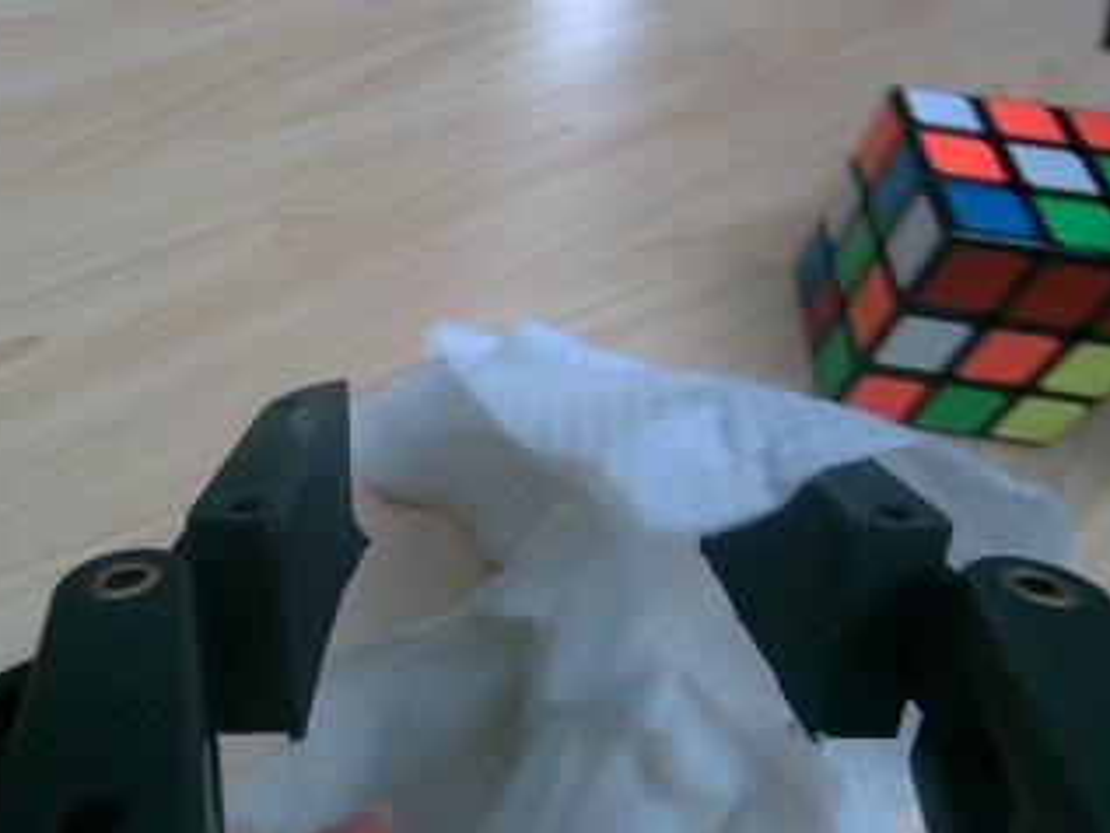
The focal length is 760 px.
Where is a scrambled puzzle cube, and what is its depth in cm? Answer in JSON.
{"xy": [999, 271], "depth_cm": 14.7}
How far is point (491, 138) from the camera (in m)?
0.25
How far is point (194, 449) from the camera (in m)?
0.17
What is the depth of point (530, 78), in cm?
27.2
